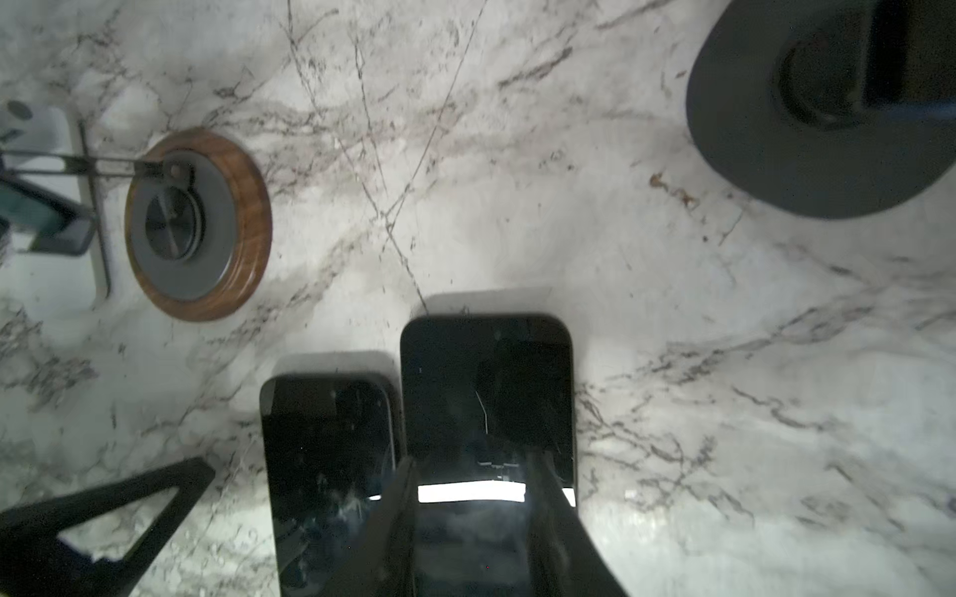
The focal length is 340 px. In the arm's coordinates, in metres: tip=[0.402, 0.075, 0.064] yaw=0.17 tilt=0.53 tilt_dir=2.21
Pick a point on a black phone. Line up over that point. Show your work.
Black phone: pixel (486, 382)
Going straight down, the gripper lands at: (486, 419)
Error right in the picture ≈ 0.000 m
Error up in the picture ≈ 0.014 m
Picture right, in the arm's axes = (cos(yaw), sin(yaw)) = (cos(0.17), sin(0.17)) = (0.986, 0.169)
Picture up, in the arm's axes = (-sin(yaw), cos(yaw)) = (-0.169, 0.986)
Move = error right × picture right + error up × picture up = 0.000 × (0.986, 0.169) + 0.014 × (-0.169, 0.986) = (-0.002, 0.014) m
New position = tip + move = (0.402, 0.075) + (-0.002, 0.014) = (0.400, 0.089) m
Length of the move = √((-0.002)² + 0.014²) = 0.014 m
Lined up to begin with (within 0.02 m)? 0.014 < 0.02, so yes
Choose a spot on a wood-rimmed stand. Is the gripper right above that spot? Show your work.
Wood-rimmed stand: pixel (253, 222)
Going straight down, the gripper lands at: (486, 419)
Error right in the picture ≈ -0.114 m
Error up in the picture ≈ 0.079 m
Picture right, in the arm's axes = (cos(yaw), sin(yaw)) = (cos(0.17), sin(0.17)) = (0.986, 0.169)
Picture up, in the arm's axes = (-sin(yaw), cos(yaw)) = (-0.169, 0.986)
Move = error right × picture right + error up × picture up = -0.114 × (0.986, 0.169) + 0.079 × (-0.169, 0.986) = (-0.126, 0.059) m
New position = tip + move = (0.402, 0.075) + (-0.126, 0.059) = (0.276, 0.134) m
Length of the move = √((-0.126)² + 0.059²) = 0.139 m
Lined up (within 0.02 m)? 0.139 ≥ 0.02, so no
